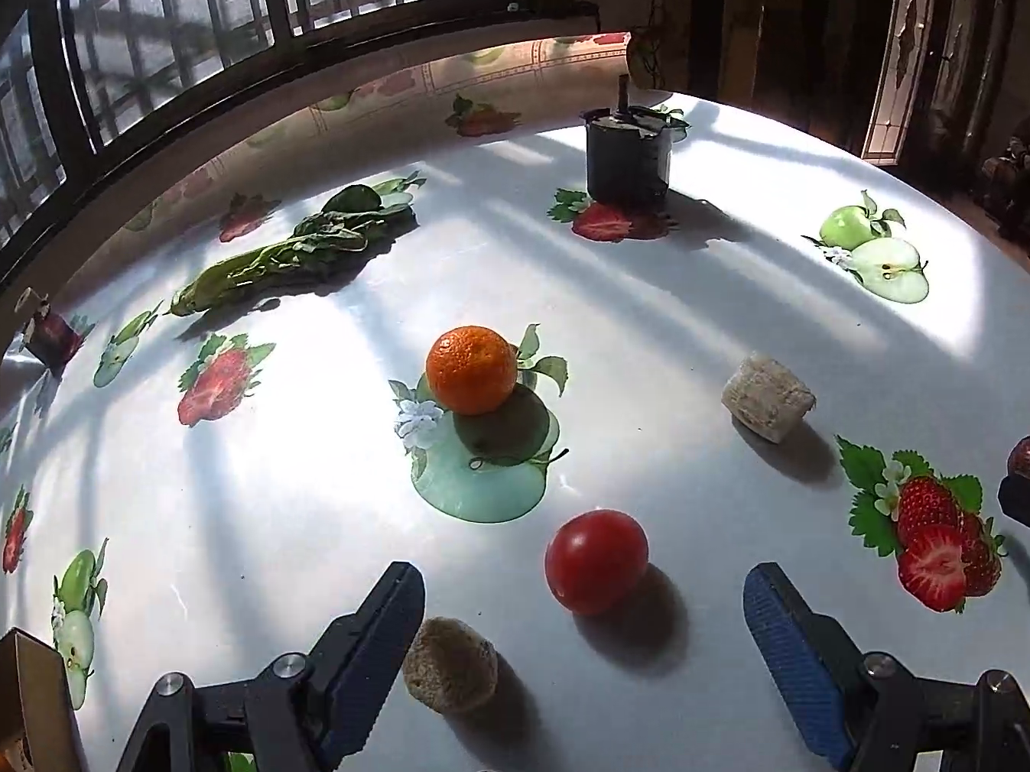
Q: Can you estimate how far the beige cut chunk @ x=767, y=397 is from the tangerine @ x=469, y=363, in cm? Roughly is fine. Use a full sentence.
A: The tangerine @ x=469, y=363 and the beige cut chunk @ x=767, y=397 are 11 centimetres apart.
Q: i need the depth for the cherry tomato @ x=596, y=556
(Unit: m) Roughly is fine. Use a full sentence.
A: From the lens, the cherry tomato @ x=596, y=556 is about 0.12 metres away.
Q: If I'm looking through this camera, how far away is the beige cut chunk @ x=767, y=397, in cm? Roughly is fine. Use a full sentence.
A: The beige cut chunk @ x=767, y=397 appears at a camera distance of 16 centimetres.
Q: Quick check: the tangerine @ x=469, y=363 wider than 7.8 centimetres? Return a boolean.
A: false
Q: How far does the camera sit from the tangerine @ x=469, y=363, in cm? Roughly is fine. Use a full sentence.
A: The tangerine @ x=469, y=363 sits 17 centimetres from the camera.
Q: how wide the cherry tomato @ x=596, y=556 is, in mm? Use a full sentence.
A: A gripper closing on the cherry tomato @ x=596, y=556 needs an opening of about 31 millimetres.
